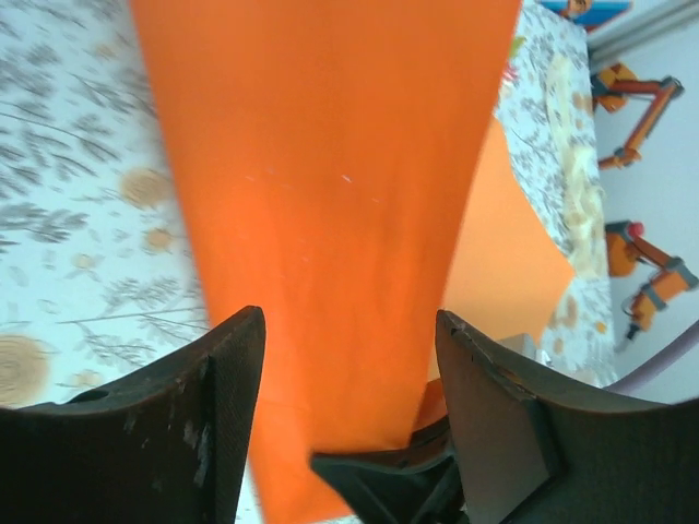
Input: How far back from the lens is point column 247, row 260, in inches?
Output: 11 inches.
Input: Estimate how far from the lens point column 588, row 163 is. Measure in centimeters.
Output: 65 centimeters.
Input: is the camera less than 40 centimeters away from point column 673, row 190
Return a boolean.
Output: False
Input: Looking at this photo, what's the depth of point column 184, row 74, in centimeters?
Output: 27 centimeters.
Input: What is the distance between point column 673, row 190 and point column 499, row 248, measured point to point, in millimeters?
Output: 359 millimeters.
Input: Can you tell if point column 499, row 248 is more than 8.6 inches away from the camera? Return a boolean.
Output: True
